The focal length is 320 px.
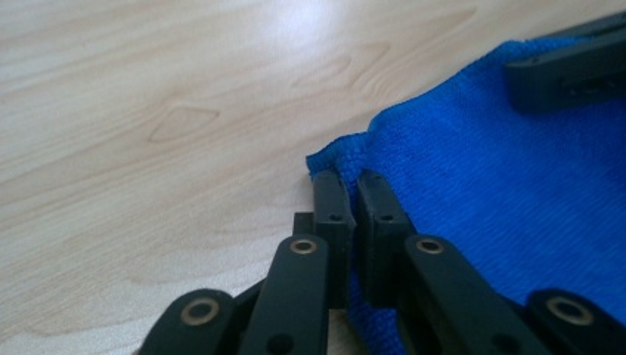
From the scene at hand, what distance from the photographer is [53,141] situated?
130 mm

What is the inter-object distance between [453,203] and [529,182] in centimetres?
3.6

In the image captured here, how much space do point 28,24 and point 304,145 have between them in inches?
5.97

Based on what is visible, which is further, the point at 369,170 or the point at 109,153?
the point at 109,153

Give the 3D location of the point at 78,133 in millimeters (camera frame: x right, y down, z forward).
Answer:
(-98, -18, 132)

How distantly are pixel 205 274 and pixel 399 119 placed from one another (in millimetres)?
96

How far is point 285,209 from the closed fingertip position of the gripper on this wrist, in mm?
24

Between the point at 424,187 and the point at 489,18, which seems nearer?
the point at 424,187

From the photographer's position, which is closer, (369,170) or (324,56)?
(369,170)

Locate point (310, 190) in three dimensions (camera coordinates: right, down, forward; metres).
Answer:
(-0.001, 0.005, 0.128)

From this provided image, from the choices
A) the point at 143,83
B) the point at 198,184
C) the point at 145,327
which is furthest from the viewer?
the point at 143,83

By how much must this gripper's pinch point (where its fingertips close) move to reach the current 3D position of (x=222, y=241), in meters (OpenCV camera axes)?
(-0.043, 0.016, 0.004)

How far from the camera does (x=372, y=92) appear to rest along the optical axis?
158 mm

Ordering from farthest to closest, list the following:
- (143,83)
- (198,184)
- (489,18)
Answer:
(489,18) → (143,83) → (198,184)

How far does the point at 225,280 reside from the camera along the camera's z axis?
11.1 centimetres

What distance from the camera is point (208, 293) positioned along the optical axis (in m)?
0.061

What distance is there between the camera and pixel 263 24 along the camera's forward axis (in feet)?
0.571

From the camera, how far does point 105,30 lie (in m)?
0.161

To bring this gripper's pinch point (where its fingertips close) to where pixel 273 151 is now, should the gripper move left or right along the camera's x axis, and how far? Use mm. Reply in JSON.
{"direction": "left", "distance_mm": 26}

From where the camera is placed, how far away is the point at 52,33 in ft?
0.515

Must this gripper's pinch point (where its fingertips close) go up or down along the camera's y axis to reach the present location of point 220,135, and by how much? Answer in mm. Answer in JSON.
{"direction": "up", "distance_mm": 26}

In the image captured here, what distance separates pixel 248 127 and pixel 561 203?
0.128 m

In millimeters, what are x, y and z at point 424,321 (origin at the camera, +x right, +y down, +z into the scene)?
(22, 29, 64)

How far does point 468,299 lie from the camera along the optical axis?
0.053m

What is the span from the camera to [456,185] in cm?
12.1

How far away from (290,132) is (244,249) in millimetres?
55

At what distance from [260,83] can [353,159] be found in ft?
0.234
